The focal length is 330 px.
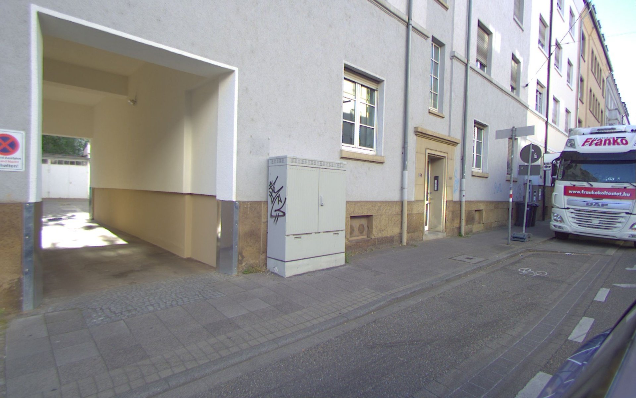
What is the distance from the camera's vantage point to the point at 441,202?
1009 centimetres

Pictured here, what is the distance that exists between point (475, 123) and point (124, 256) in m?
11.1

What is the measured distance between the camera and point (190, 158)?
6262 mm

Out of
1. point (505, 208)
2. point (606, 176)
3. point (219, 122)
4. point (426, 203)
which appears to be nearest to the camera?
point (219, 122)

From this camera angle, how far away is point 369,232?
7605mm

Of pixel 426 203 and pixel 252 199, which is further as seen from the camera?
pixel 426 203

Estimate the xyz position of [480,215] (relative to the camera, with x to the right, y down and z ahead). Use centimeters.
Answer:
(622, 73, 1229)

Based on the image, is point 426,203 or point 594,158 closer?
point 426,203

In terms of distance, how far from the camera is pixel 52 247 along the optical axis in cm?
682

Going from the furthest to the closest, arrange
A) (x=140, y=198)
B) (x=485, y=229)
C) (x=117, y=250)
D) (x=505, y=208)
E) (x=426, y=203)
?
(x=505, y=208) > (x=485, y=229) > (x=426, y=203) > (x=140, y=198) > (x=117, y=250)

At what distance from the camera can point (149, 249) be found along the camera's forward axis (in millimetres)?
6865

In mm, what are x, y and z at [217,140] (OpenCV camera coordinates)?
(-1554, -858, 5333)

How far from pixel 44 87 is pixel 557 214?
13483mm

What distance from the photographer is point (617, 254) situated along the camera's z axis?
850 cm

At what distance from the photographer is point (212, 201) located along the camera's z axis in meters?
5.79

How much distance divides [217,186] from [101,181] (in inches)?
331

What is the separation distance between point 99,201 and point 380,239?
10297 millimetres

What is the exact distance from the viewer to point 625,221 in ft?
31.6

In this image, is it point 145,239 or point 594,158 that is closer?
point 145,239

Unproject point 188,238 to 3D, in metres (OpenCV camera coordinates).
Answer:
(-2.41, 0.80, 6.34)

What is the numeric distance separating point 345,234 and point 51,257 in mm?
5288

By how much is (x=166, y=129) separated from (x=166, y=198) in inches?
55.1

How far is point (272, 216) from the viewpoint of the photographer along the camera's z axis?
5427 millimetres
